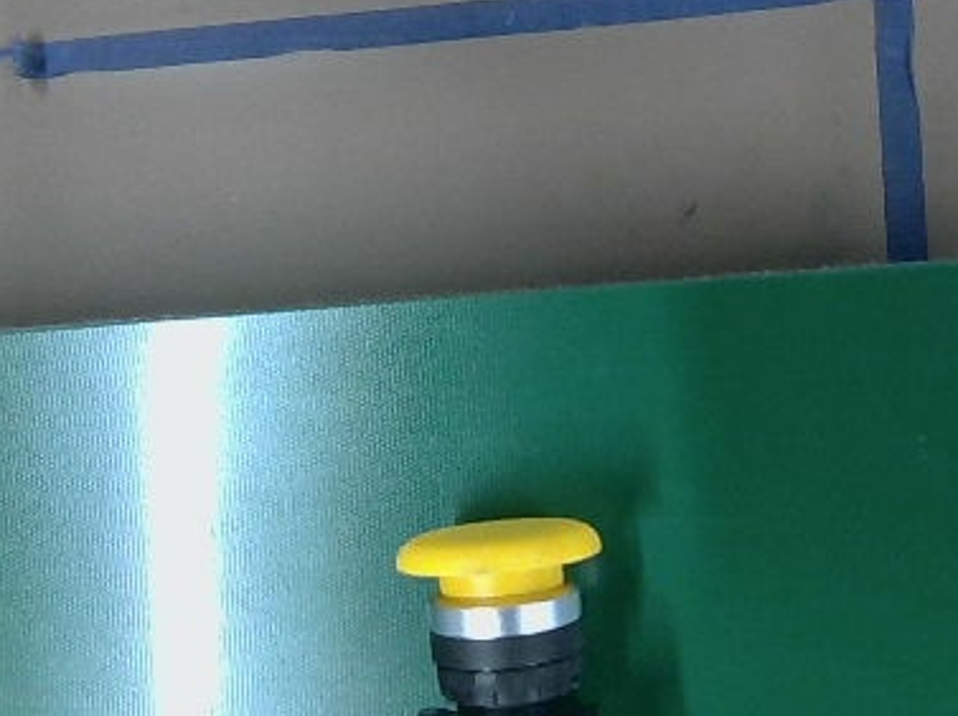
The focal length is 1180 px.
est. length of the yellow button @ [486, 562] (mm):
36
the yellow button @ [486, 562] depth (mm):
218
